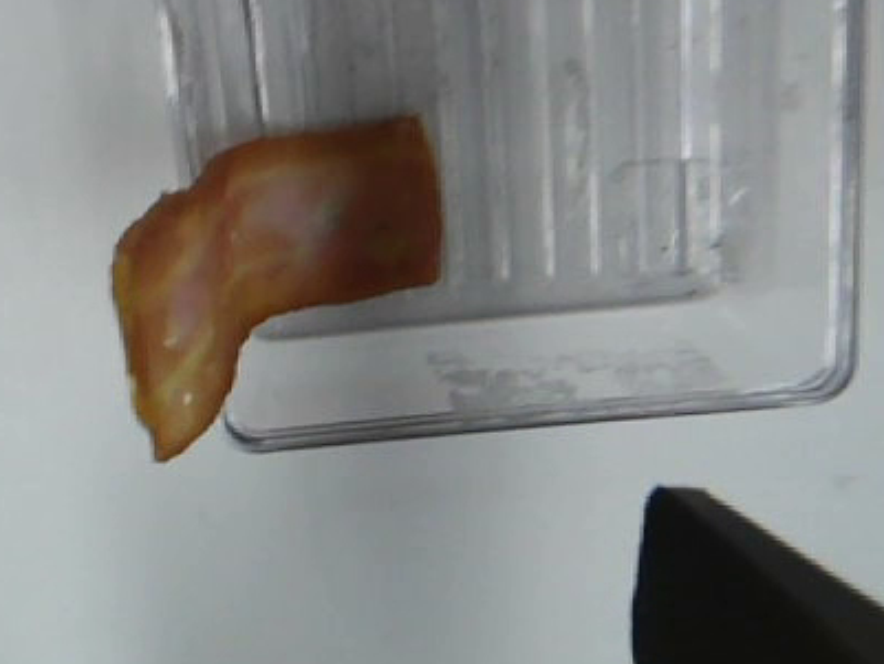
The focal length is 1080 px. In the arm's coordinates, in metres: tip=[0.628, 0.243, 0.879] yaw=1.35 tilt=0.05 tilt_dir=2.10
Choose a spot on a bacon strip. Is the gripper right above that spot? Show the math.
Bacon strip: pixel (303, 219)
Where the gripper would land: (252, 234)
Error right in the picture: about 0.013 m
Error up in the picture: about 0.002 m
Picture right, in the arm's axes = (cos(yaw), sin(yaw)) = (cos(1.35), sin(1.35)) = (0.219, 0.976)
Picture up, in the arm's axes = (-sin(yaw), cos(yaw)) = (-0.976, 0.219)
Move = error right * picture right + error up * picture up = 0.013 * (0.219, 0.976) + 0.002 * (-0.976, 0.219) = (0.001, 0.013) m
Goal = tip + move = (0.628, 0.243) + (0.001, 0.013) = (0.629, 0.256) m
Length of the move = sqrt(0.001^2 + 0.013^2) = 0.013 m
Lined up (within 0.02 m)? 0.013 < 0.02, so yes
